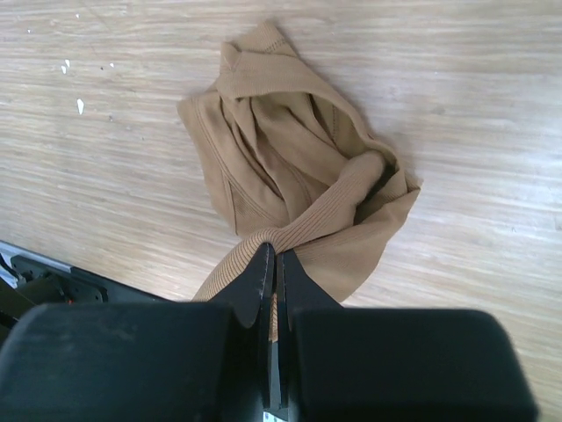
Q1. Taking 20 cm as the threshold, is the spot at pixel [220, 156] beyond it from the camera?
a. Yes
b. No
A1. a. Yes

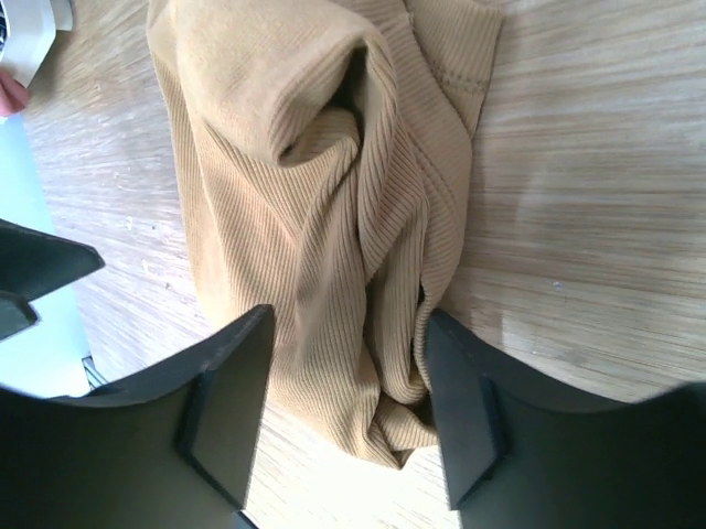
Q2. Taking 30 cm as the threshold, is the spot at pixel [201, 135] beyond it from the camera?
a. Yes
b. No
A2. b. No

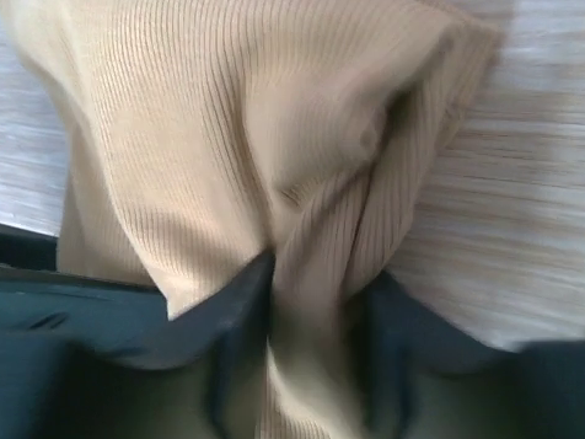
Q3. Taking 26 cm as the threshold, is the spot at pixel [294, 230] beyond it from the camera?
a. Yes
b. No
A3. b. No

